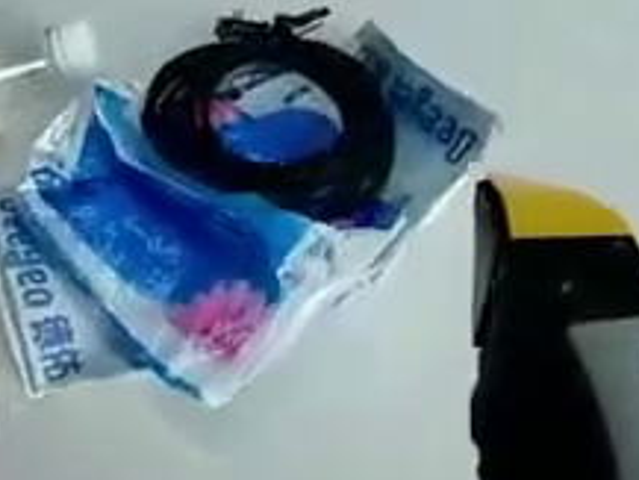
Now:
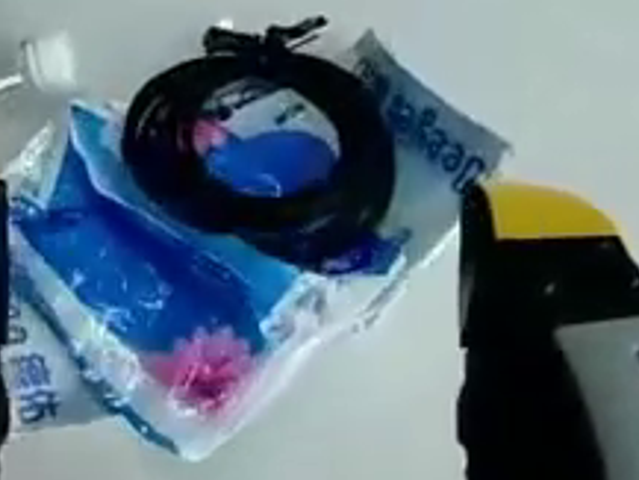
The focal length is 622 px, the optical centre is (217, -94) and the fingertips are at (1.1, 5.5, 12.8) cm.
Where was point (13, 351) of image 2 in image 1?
[34, 316]
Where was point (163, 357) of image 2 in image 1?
[184, 309]
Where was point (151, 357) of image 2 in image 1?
[173, 309]
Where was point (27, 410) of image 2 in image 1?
[52, 369]
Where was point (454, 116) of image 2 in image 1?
[448, 93]
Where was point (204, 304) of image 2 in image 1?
[222, 260]
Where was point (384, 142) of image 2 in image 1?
[385, 119]
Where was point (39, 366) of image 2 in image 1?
[63, 327]
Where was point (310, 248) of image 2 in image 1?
[320, 210]
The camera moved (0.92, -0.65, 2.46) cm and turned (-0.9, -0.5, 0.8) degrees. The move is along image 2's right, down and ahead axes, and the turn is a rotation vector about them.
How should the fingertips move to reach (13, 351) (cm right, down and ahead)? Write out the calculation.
In image 1: (34, 316)
Lens distortion: too large to triangulate
Depth by eye ≈ 17.4 cm
Right of the camera ≈ -7.4 cm
Down from the camera ≈ 16.2 cm
Offset = (right, down, depth) - fingertips = (-7.4, 16.2, 17.4) - (1.1, 5.5, 12.8) = (-8.5, 10.7, 4.6) cm
Between the fingers? no
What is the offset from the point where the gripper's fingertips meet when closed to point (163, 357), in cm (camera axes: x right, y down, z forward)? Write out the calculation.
In image 1: (184, 309)
Lens distortion: too large to triangulate
Depth by eye ≈ 15.7 cm
Right of the camera ≈ -1.7 cm
Down from the camera ≈ 14.2 cm
Offset = (right, down, depth) - fingertips = (-1.7, 14.2, 15.7) - (1.1, 5.5, 12.8) = (-2.8, 8.7, 2.9) cm
Between the fingers? no
